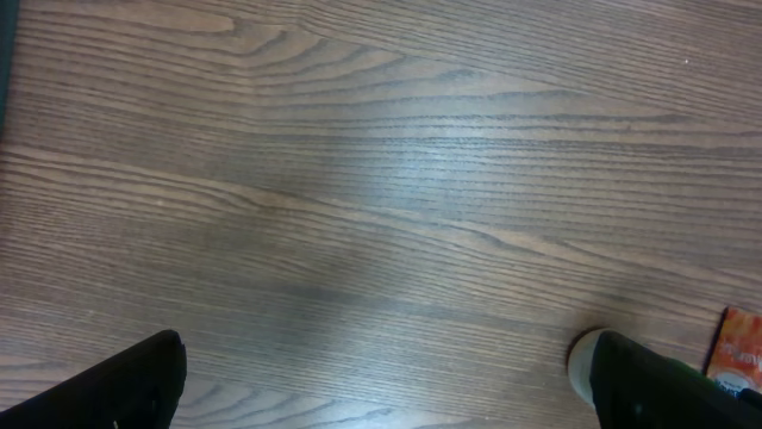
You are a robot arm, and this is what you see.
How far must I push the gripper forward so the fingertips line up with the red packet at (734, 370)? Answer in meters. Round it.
0.16 meters
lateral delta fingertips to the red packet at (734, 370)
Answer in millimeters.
288 millimeters right
